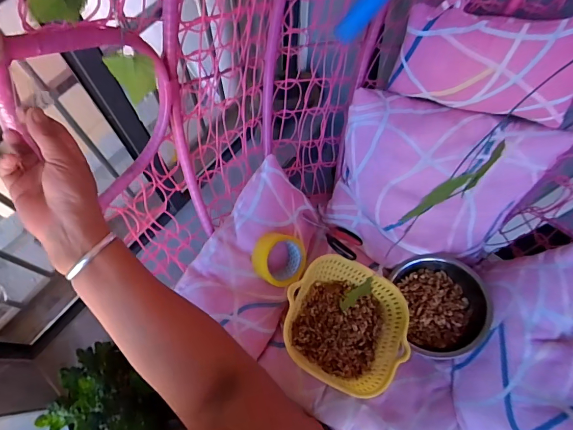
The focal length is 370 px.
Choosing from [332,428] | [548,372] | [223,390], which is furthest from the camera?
[332,428]

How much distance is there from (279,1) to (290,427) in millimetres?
601

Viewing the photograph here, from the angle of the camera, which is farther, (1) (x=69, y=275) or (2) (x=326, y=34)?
(2) (x=326, y=34)

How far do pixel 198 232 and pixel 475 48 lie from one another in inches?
24.74

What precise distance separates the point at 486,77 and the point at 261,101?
42.0 cm

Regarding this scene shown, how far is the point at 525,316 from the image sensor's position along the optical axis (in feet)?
2.331

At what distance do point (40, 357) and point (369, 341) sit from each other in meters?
0.901

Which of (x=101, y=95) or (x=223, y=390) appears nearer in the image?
(x=223, y=390)

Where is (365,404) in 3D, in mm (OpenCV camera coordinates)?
(150, 364, 727)

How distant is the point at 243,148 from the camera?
0.792 meters

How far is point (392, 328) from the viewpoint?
79.0 cm

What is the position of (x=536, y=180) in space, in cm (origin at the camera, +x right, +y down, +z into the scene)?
(49.3, -7.0, 75.8)

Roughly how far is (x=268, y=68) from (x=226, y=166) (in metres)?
0.216

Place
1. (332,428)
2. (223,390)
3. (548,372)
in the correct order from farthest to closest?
(332,428), (548,372), (223,390)

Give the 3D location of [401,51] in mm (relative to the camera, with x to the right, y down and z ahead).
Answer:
(222, -318, 721)

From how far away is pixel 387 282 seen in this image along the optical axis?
78.6cm

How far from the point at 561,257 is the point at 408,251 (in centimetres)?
26.8

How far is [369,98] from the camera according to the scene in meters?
0.776

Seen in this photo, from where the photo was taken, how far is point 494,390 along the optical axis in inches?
27.67

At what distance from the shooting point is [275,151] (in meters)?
0.854

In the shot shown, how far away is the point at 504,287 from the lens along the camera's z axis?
2.453 ft

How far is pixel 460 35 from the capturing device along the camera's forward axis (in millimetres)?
661

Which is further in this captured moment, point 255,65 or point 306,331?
point 306,331
